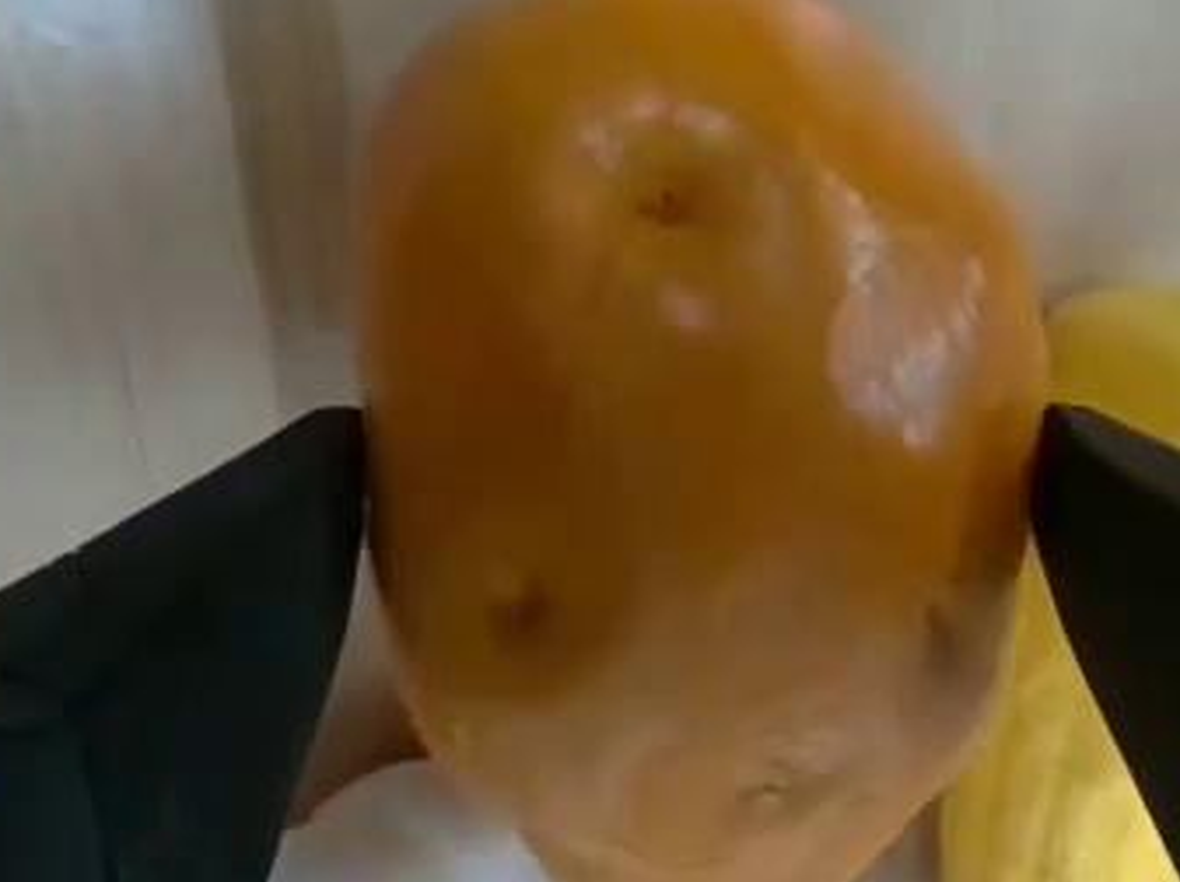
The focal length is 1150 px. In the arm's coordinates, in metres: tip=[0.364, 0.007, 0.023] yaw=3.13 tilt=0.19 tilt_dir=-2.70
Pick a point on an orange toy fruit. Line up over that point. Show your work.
Orange toy fruit: at (705, 334)
Going straight down, the gripper lands at: (729, 470)
Offset right in the picture ≈ -0.008 m
Offset up in the picture ≈ 0.021 m
Picture right, in the arm's axes = (cos(yaw), sin(yaw)) = (cos(3.13), sin(3.13)) = (-1.000, 0.012)
Picture up, in the arm's axes = (-sin(yaw), cos(yaw)) = (-0.012, -1.000)
Move = offset right × picture right + offset up × picture up = -0.008 × (-1.000, 0.012) + 0.021 × (-0.012, -1.000) = (0.008, -0.021) m
Target = tip + move = (0.364, 0.007) + (0.008, -0.021) = (0.372, -0.014) m
Length of the move = √(0.008² + (-0.021)²) = 0.022 m
Lined up already (within 0.02 m)? 0.022 ≥ 0.02, so no
